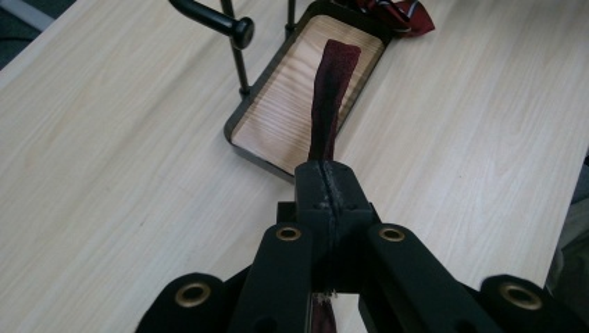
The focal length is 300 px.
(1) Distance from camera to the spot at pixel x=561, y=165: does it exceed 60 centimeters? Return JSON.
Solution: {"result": false}
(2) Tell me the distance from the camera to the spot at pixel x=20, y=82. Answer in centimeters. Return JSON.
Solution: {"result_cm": 34.1}
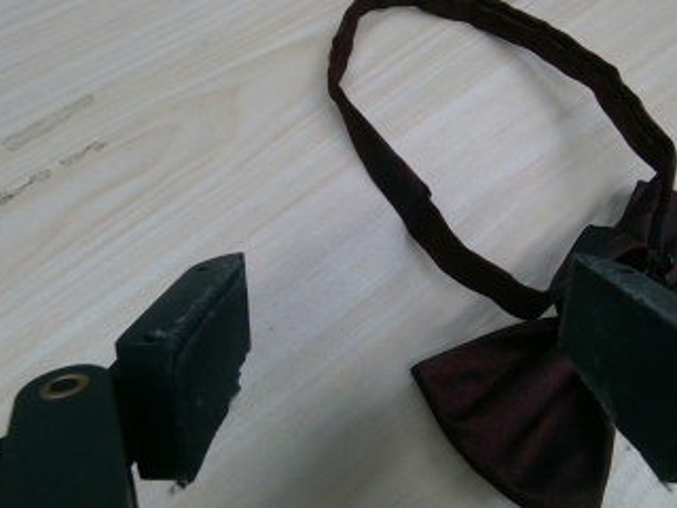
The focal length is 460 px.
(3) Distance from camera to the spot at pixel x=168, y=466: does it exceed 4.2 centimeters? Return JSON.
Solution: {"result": true}
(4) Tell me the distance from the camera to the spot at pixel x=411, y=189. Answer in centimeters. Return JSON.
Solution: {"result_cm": 16.7}
